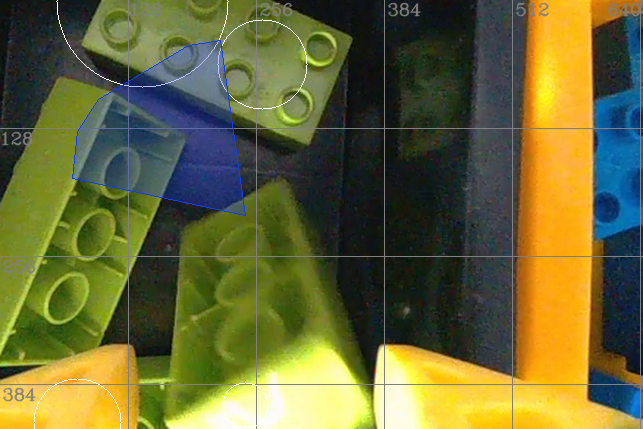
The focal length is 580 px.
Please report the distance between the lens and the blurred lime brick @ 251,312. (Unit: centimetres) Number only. 10.6
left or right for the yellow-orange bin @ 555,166 right
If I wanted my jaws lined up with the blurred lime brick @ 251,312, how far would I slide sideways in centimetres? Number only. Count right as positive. -0.1
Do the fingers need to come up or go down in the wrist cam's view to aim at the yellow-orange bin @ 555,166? up
